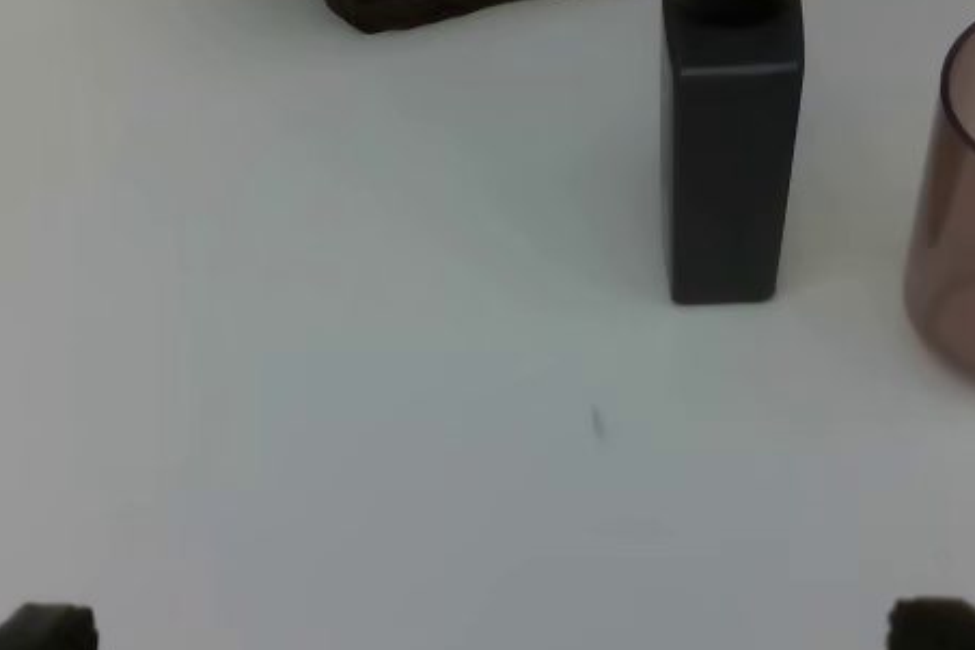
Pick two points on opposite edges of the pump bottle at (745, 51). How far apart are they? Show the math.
True size ≈ 3.5 cm
Edge pixels: (667, 51), (803, 51)
Size in pixels = 803 - 667 = 136 px
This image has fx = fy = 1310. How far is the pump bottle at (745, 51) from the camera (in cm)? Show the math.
Distance from the camera = focal length · true size / size in pixels = 1310 · 3.5 / 136 = 33.7 cm
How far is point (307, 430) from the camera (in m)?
0.41
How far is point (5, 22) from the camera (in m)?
0.54
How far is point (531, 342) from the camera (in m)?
0.42
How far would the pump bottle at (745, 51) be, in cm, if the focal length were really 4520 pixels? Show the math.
Distance from the camera = focal length · true size / size in pixels = 4520 · 3.5 / 136 = 116.3 cm
